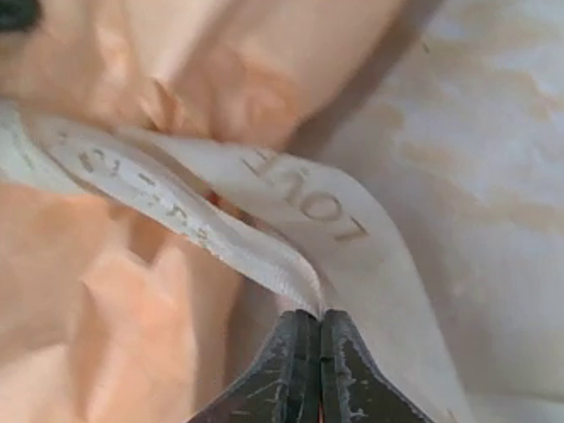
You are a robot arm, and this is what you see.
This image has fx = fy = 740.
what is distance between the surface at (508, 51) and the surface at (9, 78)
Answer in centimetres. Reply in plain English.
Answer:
roughly 13 cm
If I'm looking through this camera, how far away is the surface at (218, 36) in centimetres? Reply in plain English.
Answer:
That's 17 cm.
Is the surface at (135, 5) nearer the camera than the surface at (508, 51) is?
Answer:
Yes
